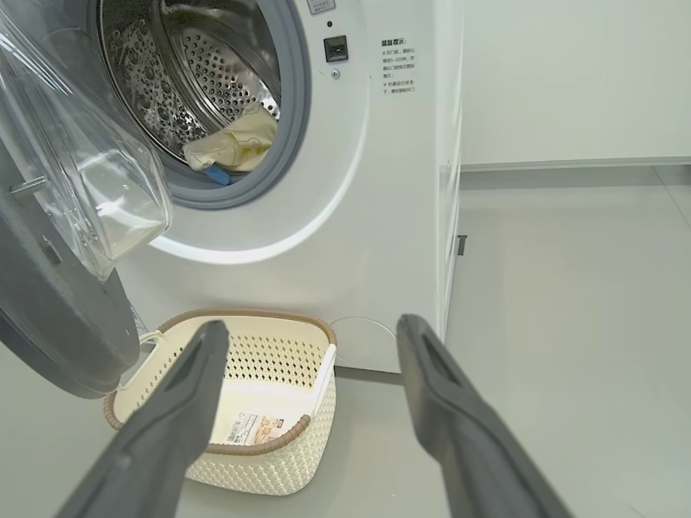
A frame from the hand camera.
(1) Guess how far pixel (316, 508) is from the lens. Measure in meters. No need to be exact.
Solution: 0.48 m
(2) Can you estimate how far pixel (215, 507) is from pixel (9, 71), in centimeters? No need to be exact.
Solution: 49 cm
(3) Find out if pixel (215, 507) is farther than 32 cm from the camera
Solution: yes
